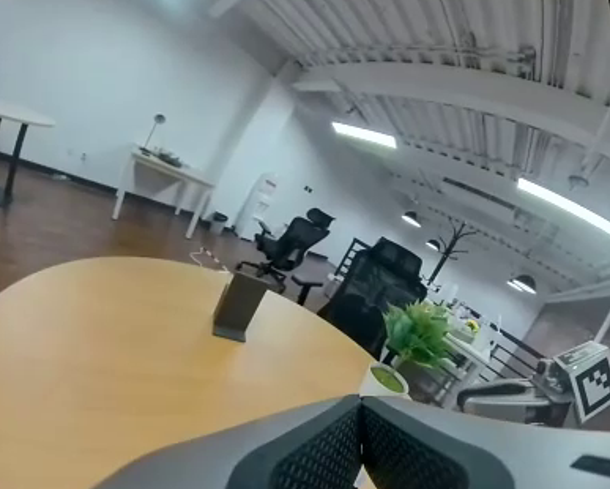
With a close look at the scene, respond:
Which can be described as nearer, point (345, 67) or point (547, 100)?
point (547, 100)

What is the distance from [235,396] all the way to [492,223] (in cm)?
536.8

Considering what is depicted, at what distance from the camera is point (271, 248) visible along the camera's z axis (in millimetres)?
2755

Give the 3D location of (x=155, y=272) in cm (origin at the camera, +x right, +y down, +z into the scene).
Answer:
(-43.6, 7.0, 66.2)

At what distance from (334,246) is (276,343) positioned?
5.175 meters

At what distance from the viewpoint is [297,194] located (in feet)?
16.687

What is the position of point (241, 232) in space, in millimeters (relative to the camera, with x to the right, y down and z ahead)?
(-1113, -214, 4290)

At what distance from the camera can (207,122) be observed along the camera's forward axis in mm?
3409

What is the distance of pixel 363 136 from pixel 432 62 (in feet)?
4.759

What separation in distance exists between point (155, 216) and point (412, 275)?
129.88 inches

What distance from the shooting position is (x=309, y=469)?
62 mm

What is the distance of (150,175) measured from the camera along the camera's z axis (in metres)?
3.266

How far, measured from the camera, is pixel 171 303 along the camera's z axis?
1.858 ft

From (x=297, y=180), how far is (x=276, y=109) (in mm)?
1519

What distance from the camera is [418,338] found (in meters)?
0.442

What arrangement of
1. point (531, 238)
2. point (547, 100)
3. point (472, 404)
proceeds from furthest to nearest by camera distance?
point (531, 238), point (547, 100), point (472, 404)

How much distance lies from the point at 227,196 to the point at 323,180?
225.1 centimetres

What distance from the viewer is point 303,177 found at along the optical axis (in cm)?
498.4

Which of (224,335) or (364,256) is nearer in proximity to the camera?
(224,335)

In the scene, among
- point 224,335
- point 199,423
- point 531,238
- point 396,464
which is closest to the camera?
point 396,464

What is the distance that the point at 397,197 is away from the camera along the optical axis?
516.5 centimetres

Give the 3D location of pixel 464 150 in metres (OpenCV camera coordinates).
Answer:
(2.356, -1.535, 3.042)

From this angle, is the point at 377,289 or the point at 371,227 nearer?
the point at 377,289
